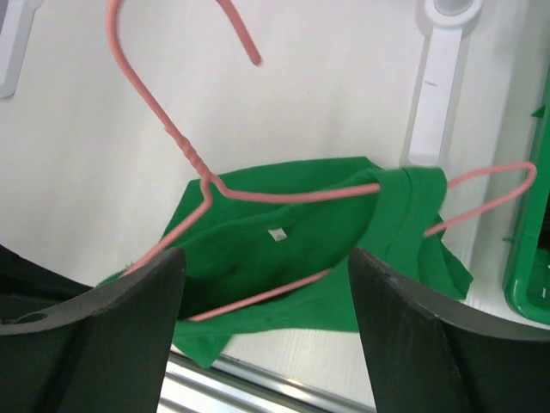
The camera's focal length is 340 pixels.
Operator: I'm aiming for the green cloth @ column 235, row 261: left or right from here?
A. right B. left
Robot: B
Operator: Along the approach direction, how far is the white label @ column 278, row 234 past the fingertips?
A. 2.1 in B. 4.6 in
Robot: B
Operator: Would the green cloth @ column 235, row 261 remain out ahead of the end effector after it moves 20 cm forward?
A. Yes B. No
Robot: B
